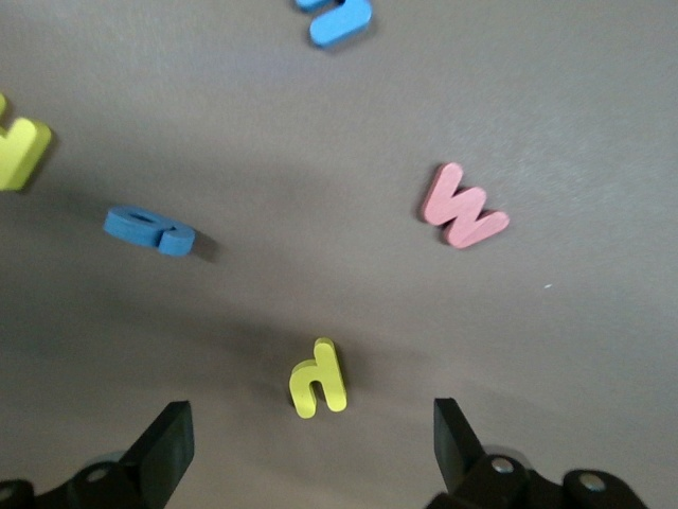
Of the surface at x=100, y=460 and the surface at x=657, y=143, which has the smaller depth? The surface at x=657, y=143
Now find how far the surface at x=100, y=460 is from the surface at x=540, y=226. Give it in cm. 23.1 centimeters
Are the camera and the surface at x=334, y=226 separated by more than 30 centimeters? No
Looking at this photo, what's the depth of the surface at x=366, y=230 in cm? 17.4 centimeters
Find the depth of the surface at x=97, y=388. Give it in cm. 18.8 centimeters
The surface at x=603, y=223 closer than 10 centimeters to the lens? No
